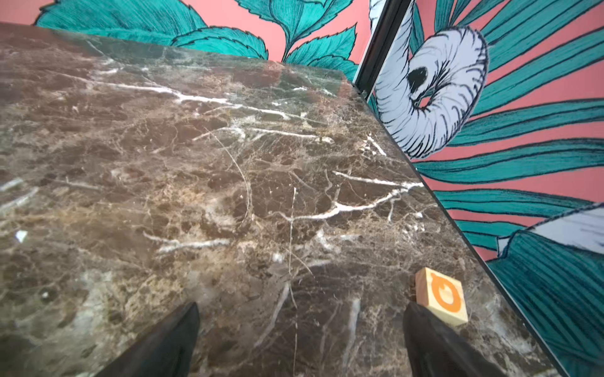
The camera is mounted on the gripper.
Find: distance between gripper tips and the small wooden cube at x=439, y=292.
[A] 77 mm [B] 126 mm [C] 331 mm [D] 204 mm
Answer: B
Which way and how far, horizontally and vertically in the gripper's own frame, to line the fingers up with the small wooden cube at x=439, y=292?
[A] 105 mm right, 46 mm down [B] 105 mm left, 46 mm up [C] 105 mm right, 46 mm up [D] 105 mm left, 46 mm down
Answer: A
